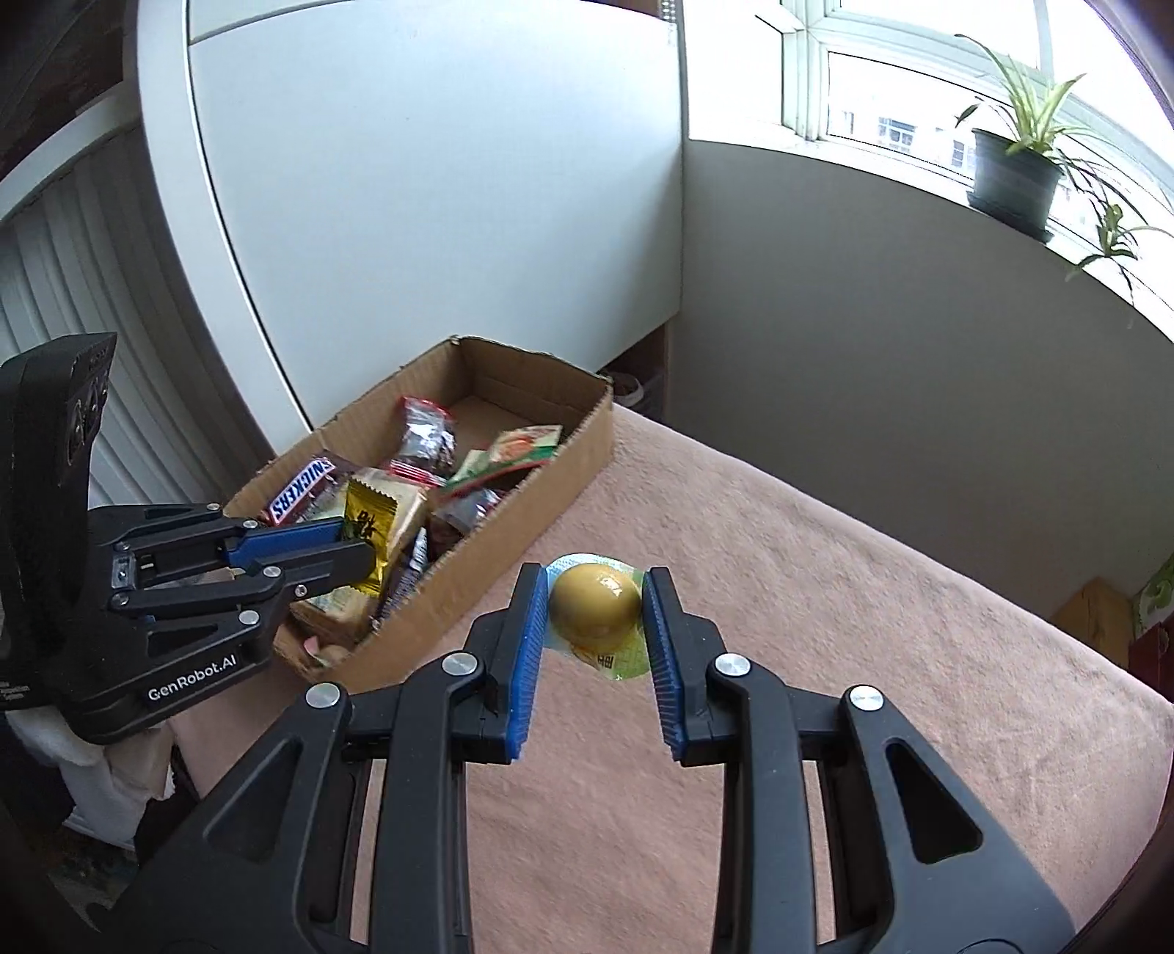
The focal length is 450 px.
- To nest the golden egg-shaped snack onto the yellow packet located at x=368, y=514, which horizontal direction must the golden egg-shaped snack move as the camera sees it: right or left?
(a) left
(b) right
- a
- If a robot told to pick up whichever of the yellow packet located at x=368, y=514 or the golden egg-shaped snack is on the left grabbed the wrong one, which did it grab?
(a) the golden egg-shaped snack
(b) the yellow packet
- a
- If both were identical tools, which would look larger to this wrist camera, the yellow packet located at x=368, y=514 or the golden egg-shaped snack?
(a) the golden egg-shaped snack
(b) the yellow packet
- a
